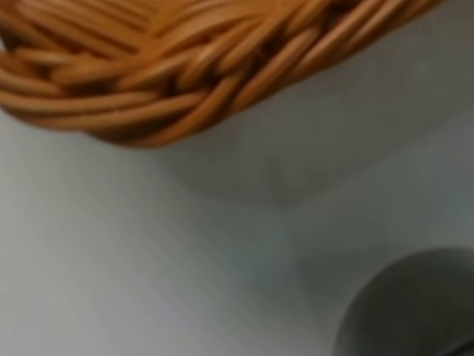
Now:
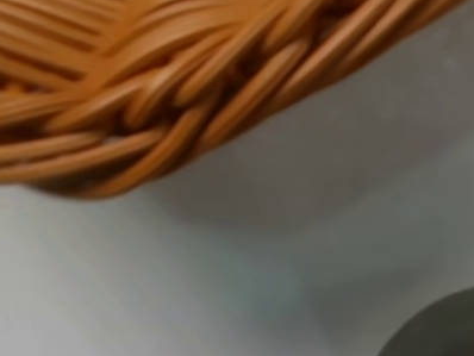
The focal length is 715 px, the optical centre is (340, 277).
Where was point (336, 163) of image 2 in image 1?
[326, 144]
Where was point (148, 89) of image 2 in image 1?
[196, 60]
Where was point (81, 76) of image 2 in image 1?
[137, 50]
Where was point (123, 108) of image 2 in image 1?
[176, 74]
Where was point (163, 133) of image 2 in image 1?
[204, 96]
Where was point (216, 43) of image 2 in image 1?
[247, 28]
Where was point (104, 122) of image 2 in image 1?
[160, 83]
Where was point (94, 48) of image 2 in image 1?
[145, 29]
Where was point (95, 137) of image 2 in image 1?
[151, 96]
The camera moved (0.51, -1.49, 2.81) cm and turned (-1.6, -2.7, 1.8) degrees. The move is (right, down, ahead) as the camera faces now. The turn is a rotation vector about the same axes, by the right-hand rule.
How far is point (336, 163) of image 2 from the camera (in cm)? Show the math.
Match in image 1: (326, 144)
Lens distortion: small
With the camera's turn undone = (326, 144) rotated by (1.6, 2.7, -1.8) degrees = (355, 123)
Parallax in y = 123 − 163 = -40 px
Pixels from centre = 123 − 277 = -154 px
Depth = (focal length × move down − pixels from centre × move ahead) / parallax = (715 × (-1.49) − (-154) × 2.81) / (-40) = (-1065.35 − (-432.74)) / (-40) = -632.61 / (-40) = 15.8 cm
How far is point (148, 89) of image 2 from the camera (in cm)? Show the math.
Match in image 1: (196, 60)
Lens distortion: small
With the camera's turn undone = (196, 60) rotated by (1.6, 2.7, -1.8) degrees = (223, 44)
Parallax in x = 223 − 148 = 75 px
Pixels from centre = 223 − 340 = -117 px
Depth = (focal length × move right − pixels from centre × move ahead) / parallax = (715 × 0.51 − (-117) × 2.81) / 75 = (364.65 − (-328.77)) / 75 = 693.42 / 75 = 9.2 cm
